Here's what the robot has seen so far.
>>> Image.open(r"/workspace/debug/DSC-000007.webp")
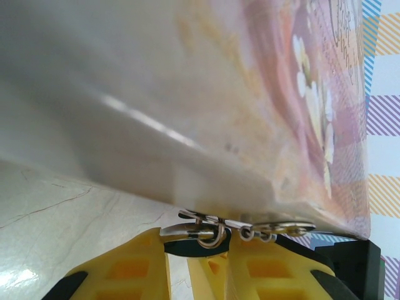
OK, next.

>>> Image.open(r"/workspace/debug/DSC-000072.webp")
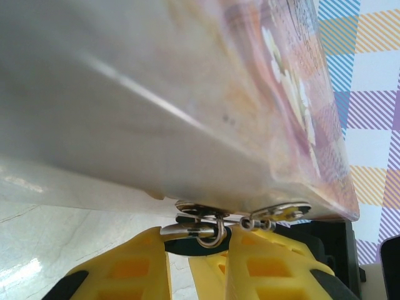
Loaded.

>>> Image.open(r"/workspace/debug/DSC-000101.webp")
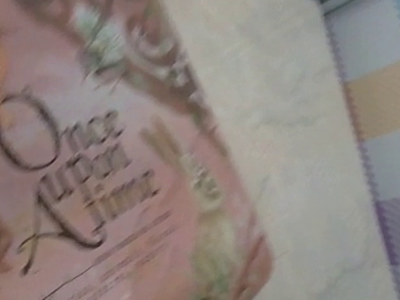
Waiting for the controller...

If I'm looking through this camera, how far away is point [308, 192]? 49.9 cm
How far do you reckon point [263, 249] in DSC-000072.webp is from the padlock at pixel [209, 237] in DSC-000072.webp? 1.8 cm
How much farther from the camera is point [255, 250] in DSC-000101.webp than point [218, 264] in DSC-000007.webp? 11.8 cm
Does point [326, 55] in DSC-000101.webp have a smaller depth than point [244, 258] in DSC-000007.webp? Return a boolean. false
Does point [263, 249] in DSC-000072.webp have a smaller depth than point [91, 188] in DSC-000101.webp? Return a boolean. true
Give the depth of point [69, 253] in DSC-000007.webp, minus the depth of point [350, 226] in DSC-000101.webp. -42.3 cm
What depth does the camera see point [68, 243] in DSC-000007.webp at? 13.2 cm
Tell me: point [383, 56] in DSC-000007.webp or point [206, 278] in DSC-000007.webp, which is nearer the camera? point [206, 278] in DSC-000007.webp
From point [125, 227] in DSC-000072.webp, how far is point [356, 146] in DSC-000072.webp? 58.6 cm
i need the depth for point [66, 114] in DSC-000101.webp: 17.4 cm
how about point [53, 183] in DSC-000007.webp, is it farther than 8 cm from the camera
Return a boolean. true
